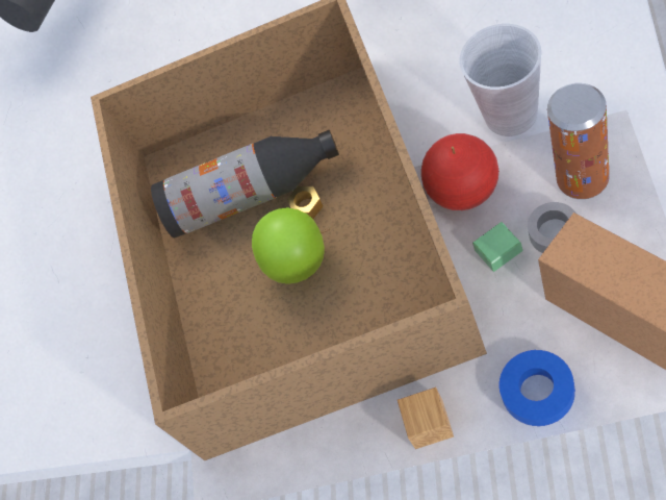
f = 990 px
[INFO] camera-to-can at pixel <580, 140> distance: 91.5 centimetres
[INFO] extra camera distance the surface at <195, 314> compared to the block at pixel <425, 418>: 15.8 centimetres
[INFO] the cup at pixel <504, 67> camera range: 106.0 centimetres
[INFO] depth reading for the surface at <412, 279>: 101.9 centimetres
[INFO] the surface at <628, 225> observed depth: 98.7 centimetres
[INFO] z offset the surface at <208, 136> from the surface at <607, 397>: 26.2 centimetres
